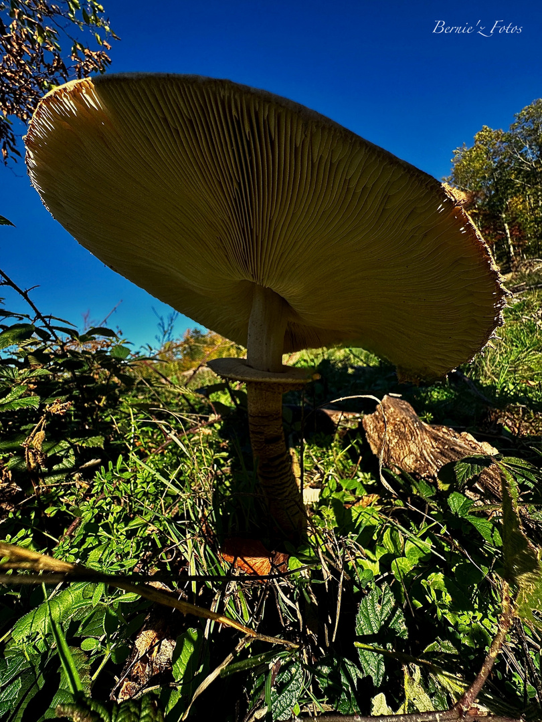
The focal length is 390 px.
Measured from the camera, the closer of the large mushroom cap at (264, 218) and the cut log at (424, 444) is the large mushroom cap.
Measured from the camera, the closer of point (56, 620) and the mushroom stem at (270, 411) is point (56, 620).
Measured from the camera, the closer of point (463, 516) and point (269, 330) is point (463, 516).
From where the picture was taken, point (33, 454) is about 182 mm away.
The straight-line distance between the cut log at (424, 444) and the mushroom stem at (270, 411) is 96 mm.
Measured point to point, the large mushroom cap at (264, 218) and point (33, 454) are 149 mm apart.
